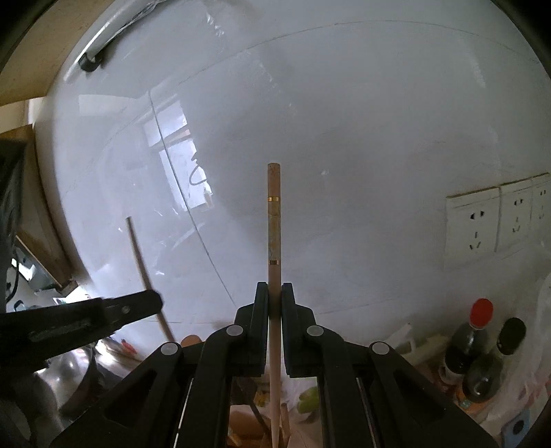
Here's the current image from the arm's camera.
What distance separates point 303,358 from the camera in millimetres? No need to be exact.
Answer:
68
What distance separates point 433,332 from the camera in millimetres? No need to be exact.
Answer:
221
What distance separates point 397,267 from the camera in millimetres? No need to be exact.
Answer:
200
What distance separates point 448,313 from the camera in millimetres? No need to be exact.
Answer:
207
